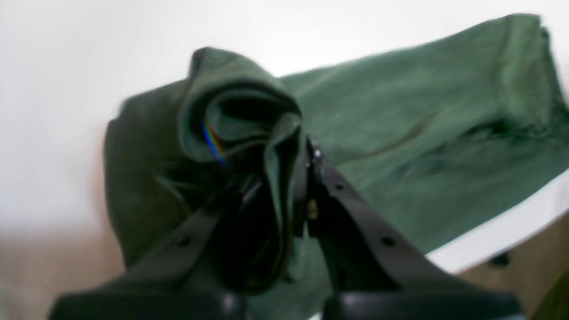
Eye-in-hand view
Please report the distance between the lens and the point at (365, 129). About 188 mm
Tell me the distance between the camera and the point at (114, 51). About 187 mm
Distance of the point at (70, 230) from camera < 290 mm? Yes
Quick one: depth of the point at (14, 30)? About 175 mm
What's the range from the camera to the point at (75, 216)? About 168 mm
Work out how far the point at (82, 190) is from the camera's viewpoint. About 171 mm
Camera distance of the point at (74, 200)? About 169 mm
